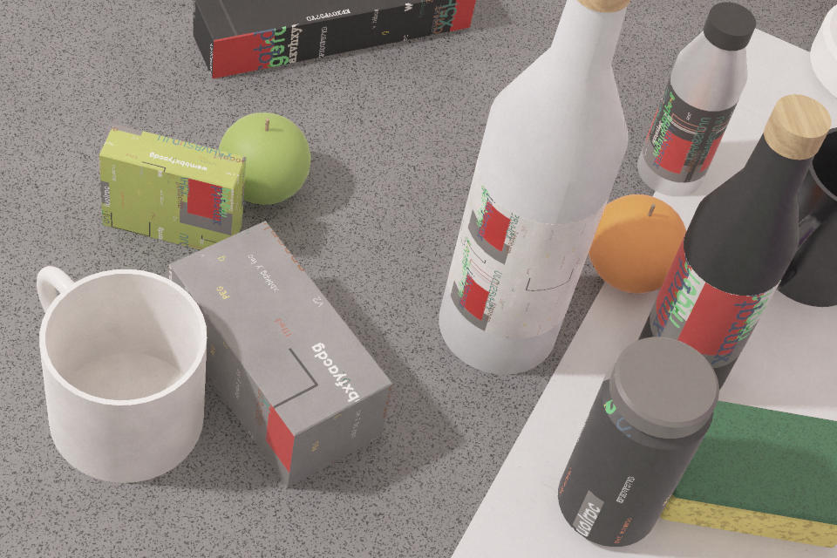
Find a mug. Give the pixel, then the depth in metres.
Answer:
[122, 360], 0.894 metres

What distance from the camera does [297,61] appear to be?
1.064 metres

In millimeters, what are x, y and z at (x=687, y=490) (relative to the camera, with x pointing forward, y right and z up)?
(856, 153, -121)

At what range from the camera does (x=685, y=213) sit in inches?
40.43

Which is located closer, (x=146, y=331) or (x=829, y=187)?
(x=146, y=331)

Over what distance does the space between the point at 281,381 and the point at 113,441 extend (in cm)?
9.6

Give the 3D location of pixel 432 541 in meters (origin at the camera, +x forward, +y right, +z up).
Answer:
(0.855, 0.008, -0.150)

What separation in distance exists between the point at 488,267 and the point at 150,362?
0.695ft

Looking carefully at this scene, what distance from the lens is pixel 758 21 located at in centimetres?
115.7

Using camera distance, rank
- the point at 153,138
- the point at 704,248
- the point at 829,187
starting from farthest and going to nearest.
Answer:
the point at 829,187 → the point at 153,138 → the point at 704,248

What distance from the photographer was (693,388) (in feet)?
2.532

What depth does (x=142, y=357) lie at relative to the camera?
897 mm

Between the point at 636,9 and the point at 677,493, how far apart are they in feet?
1.442

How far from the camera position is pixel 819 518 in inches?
33.77

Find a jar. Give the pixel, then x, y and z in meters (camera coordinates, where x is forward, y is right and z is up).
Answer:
(637, 440), at (0.771, 0.113, -0.083)

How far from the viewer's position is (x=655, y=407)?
762mm

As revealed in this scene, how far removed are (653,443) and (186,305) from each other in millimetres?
268

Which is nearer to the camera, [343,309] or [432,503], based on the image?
[432,503]

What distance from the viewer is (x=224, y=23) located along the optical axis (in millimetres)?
1025
